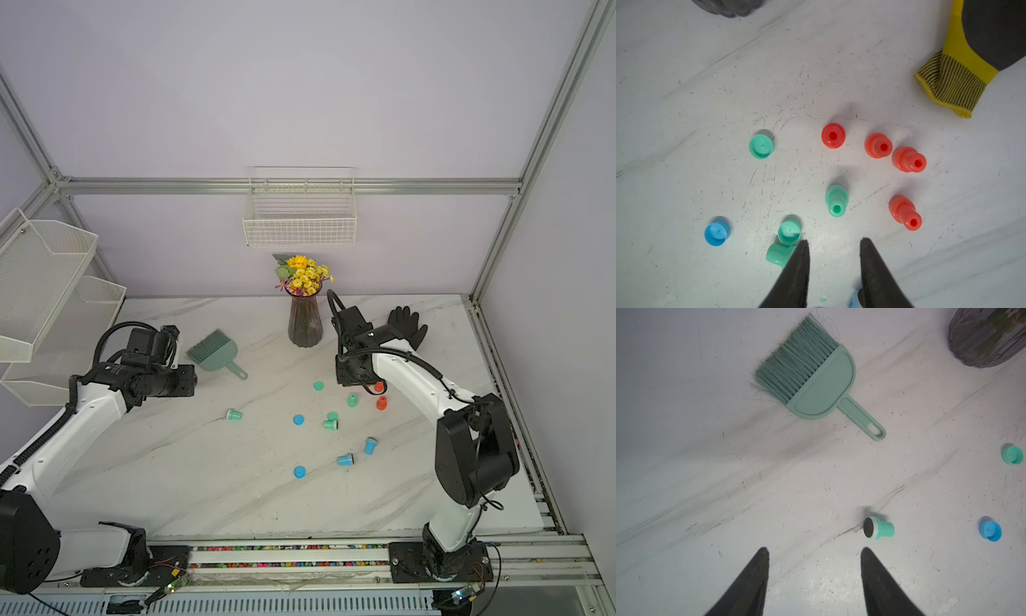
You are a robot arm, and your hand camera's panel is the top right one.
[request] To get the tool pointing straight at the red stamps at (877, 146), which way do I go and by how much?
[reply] right: 4.1 cm / up: 1.8 cm
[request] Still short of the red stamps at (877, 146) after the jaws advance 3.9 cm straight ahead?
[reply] yes
